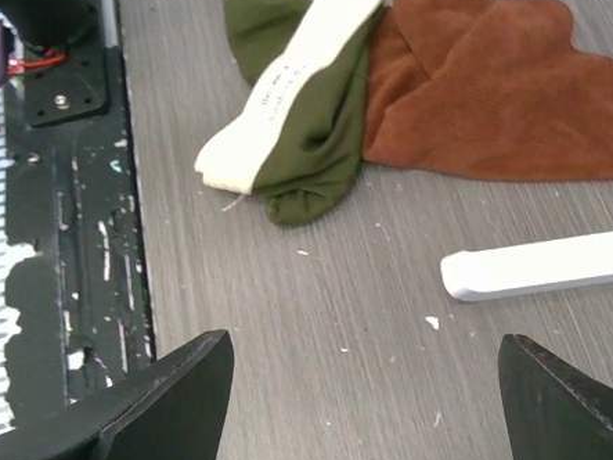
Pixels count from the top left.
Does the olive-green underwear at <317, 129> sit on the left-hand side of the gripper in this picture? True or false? true
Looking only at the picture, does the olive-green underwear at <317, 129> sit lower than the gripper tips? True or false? false
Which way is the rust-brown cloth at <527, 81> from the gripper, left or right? right
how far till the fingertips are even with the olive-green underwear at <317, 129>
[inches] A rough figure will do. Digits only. 10
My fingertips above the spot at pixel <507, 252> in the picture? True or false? false
